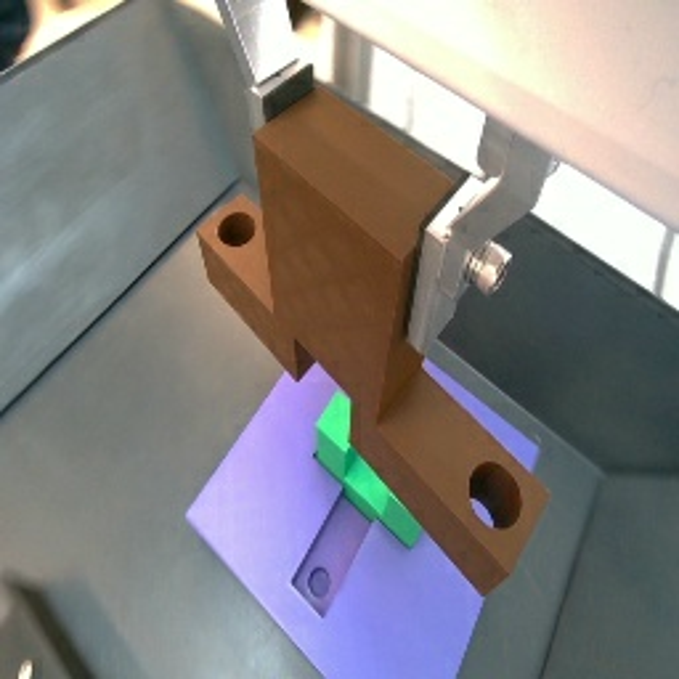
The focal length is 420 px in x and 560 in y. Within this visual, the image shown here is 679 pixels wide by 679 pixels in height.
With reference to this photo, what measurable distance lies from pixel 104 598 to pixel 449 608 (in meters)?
0.305

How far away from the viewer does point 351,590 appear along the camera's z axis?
0.332m

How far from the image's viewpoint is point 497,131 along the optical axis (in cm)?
9.3

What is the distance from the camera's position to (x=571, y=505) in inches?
16.47

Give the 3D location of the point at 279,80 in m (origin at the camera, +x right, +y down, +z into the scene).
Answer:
(-0.017, -0.063, 0.135)

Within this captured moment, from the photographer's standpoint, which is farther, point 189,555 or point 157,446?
point 157,446

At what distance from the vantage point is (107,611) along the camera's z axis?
0.370 meters

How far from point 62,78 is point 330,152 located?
0.498 meters

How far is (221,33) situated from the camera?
0.492 metres

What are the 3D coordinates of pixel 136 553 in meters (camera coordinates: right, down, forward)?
(-0.186, 0.153, 0.391)

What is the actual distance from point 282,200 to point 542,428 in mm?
416

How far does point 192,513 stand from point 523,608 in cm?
30.7

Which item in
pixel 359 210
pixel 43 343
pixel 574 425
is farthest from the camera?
pixel 43 343

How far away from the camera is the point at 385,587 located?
33.3 cm

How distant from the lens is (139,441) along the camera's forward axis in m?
0.435

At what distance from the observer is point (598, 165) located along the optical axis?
6.3cm

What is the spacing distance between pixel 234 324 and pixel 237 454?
0.155m

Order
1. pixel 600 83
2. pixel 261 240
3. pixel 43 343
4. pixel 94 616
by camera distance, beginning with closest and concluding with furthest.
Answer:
pixel 600 83, pixel 261 240, pixel 94 616, pixel 43 343

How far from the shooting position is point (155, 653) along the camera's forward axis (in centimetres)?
35.7

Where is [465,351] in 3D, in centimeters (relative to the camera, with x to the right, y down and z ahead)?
(15.5, 1.1, 48.0)

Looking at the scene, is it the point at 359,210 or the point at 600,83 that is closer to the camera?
the point at 600,83

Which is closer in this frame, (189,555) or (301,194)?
(301,194)

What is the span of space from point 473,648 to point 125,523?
0.336 m
